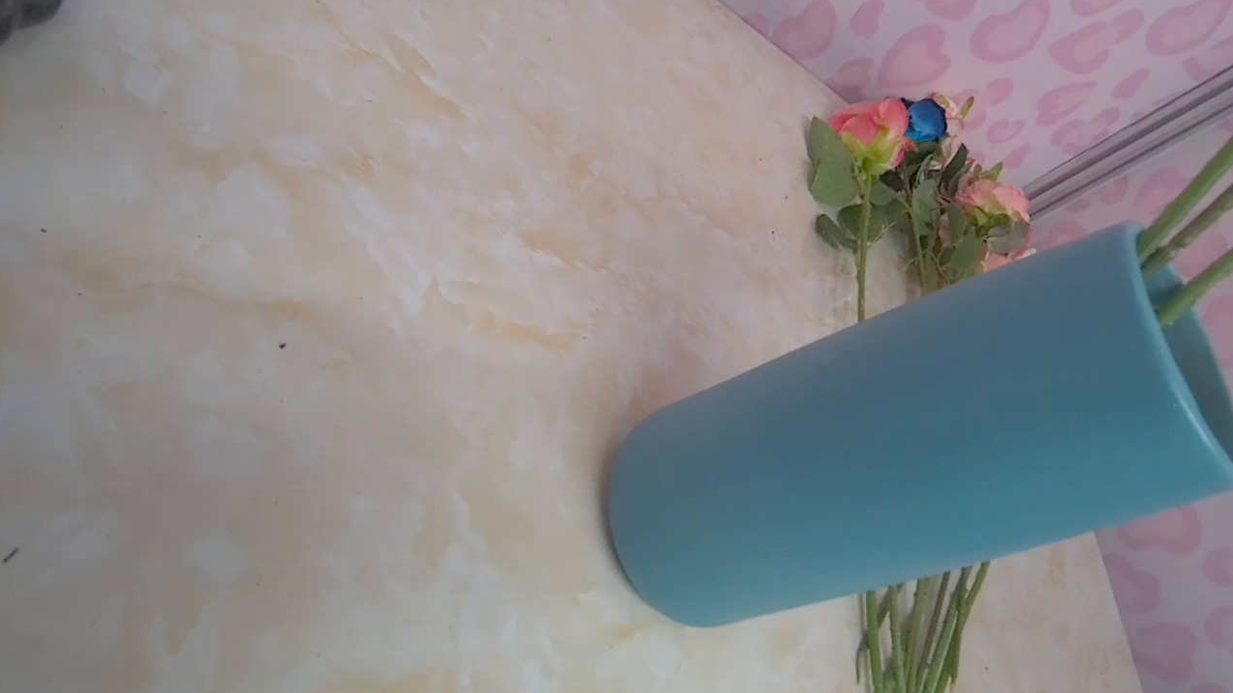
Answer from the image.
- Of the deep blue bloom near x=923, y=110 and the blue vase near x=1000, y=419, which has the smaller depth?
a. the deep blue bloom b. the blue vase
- b. the blue vase
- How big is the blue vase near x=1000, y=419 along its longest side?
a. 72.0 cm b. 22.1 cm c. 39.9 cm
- b. 22.1 cm
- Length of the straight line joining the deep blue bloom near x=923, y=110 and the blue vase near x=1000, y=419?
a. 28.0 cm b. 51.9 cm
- b. 51.9 cm
